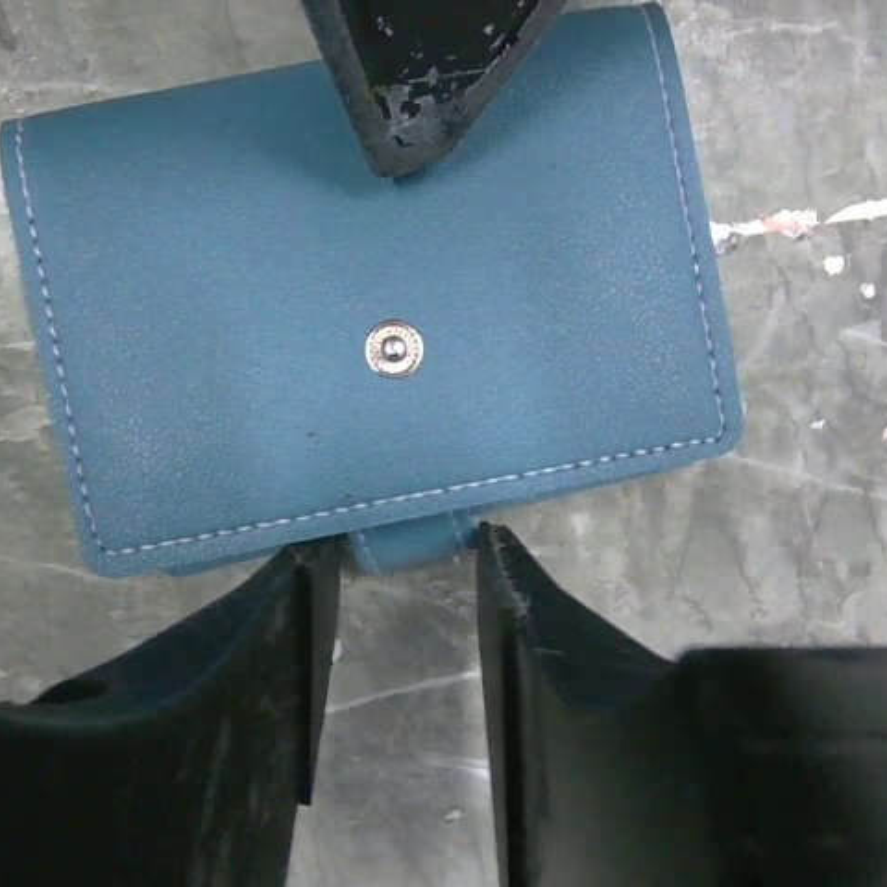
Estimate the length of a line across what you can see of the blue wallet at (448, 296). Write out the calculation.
Actual size ≈ 10.3 cm
Edges: (44, 374), (712, 246)
Apparent size = sqrt((712 - 44)^2 + (374 - 246)^2) = 680 px
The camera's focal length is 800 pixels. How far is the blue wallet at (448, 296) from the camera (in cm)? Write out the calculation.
Depth = focal length * actual size / apparent size = 800 * 10.3 / 680 = 12.1 cm
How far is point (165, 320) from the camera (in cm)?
11.9
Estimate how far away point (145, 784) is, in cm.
6.0
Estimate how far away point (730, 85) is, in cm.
14.1
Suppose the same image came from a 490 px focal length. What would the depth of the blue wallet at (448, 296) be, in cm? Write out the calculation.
Depth = focal length * actual size / apparent size = 490 * 10.3 / 680 = 7.4 cm
